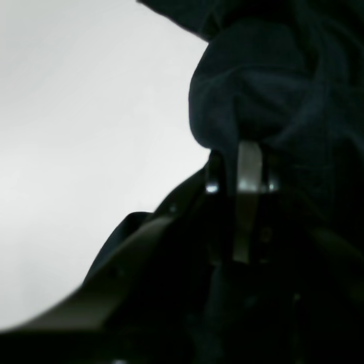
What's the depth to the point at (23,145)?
approx. 29.9 cm
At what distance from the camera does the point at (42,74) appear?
approx. 30.3 cm
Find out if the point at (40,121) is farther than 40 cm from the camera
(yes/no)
no
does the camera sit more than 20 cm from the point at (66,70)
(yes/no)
yes
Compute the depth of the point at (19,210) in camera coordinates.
approx. 29.5 cm
